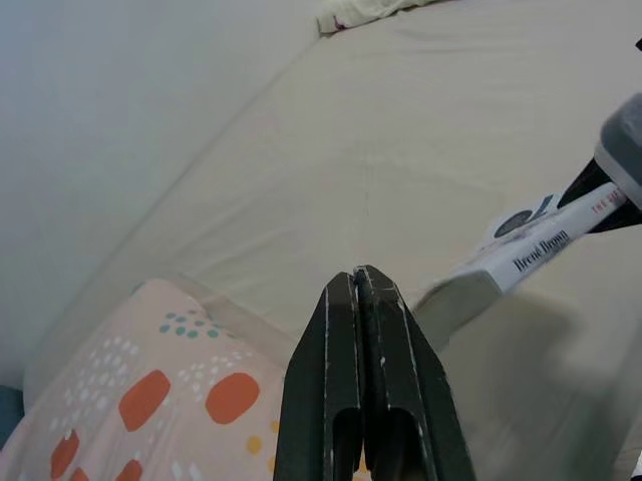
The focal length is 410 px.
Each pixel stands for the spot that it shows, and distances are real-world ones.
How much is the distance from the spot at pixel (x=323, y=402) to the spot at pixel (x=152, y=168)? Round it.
91 cm
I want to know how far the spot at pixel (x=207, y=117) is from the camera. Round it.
93 cm
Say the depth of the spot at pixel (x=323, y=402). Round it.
7 cm
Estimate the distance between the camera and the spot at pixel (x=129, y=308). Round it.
58 cm
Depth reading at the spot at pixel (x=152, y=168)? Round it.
88 cm
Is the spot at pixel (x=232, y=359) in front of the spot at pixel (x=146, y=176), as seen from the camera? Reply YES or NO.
YES
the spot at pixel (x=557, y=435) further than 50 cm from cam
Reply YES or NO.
NO
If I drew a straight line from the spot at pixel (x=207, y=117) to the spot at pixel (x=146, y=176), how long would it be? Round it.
19 cm
